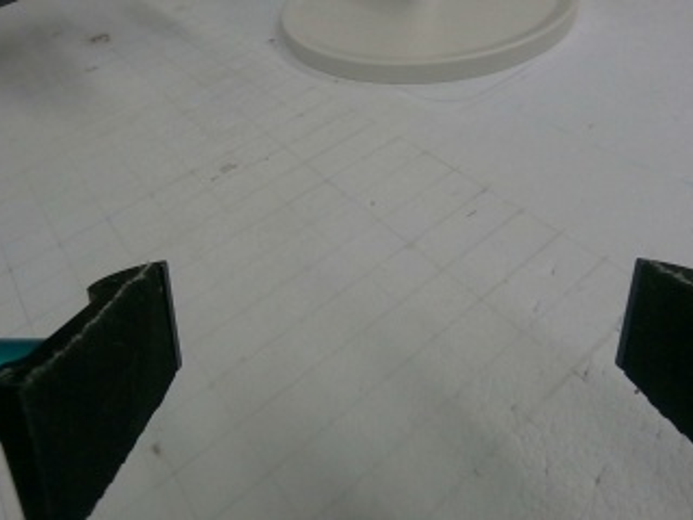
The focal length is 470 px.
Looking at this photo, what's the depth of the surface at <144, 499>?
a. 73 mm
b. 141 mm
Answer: b
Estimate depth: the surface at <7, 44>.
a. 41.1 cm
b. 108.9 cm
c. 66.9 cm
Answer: a
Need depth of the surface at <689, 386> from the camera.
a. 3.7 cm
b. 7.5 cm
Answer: b
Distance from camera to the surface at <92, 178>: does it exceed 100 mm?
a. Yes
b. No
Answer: a
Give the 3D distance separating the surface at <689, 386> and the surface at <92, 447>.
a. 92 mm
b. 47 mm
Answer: a
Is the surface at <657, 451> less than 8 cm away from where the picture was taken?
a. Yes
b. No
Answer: b
